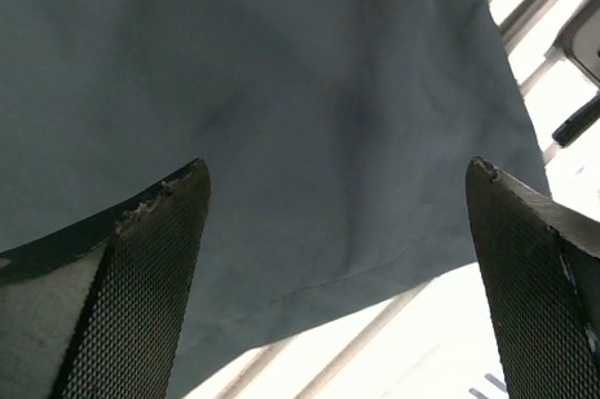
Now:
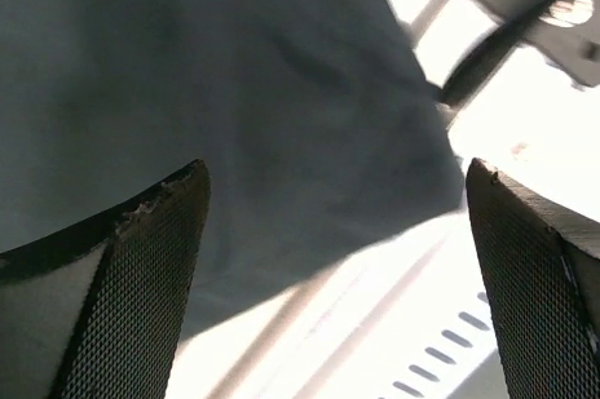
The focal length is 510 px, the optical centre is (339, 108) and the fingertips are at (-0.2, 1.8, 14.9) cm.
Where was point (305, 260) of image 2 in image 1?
[410, 271]
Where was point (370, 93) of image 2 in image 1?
[487, 135]
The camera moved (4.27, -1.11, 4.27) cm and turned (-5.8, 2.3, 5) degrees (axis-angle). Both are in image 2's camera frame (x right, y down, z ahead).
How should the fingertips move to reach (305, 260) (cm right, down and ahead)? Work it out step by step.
Same point in image 1: (410, 271)
Lens distortion: small
Without the rotation = (410, 271) rotated by (5.8, -2.3, -5) degrees = (399, 209)
Disparity in x = 399 − 305 = 94 px
Pixels from centre = 399 − 339 = 60 px
Depth = (focal length × move right − pixels from centre × move ahead) ÷ disparity = (510 × 4.27 − 60 × 4.27) ÷ 94 = (2177.7 − 256.2) ÷ 94 = 1921.5 ÷ 94 = 20.4 cm
Right of the camera = (x − centre x) × depth ÷ focal length = (305 − 339) × 20.4 ÷ 510 = -1.4 cm
Down from the camera = (y − centre y) × depth ÷ focal length = (260 − 108) × 20.4 ÷ 510 = 6.1 cm
Offset = (right, down, depth) − fingertips = (-1.4, 6.1, 20.4) − (-0.2, 1.8, 14.9) = (-1.2, 4.3, 5.5) cm
Would closing now pinch that exact spot? no
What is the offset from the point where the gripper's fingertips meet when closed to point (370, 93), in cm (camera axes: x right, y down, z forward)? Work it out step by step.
Same point in image 1: (487, 135)
Lens distortion: small
Without the rotation = (487, 135) rotated by (5.8, -2.3, -5) degrees = (465, 71)
Disparity in x = 465 − 370 = 95 px
Pixels from centre = 465 − 339 = 126 px
Depth = (focal length × move right − pixels from centre × move ahead) ÷ disparity = (510 × 4.27 − 126 × 4.27) ÷ 95 = (2177.7 − 538.02) ÷ 95 = 1639.68 ÷ 95 = 17.3 cm
Right of the camera = (x − centre x) × depth ÷ focal length = (370 − 339) × 17.3 ÷ 510 = 1.1 cm
Down from the camera = (y − centre y) × depth ÷ focal length = (93 − 108) × 17.3 ÷ 510 = -0.5 cm
Offset = (right, down, depth) − fingertips = (1.1, -0.5, 17.3) − (-0.2, 1.8, 14.9) = (1.3, -2.3, 2.4) cm
Would closing now pinch that exact spot? no
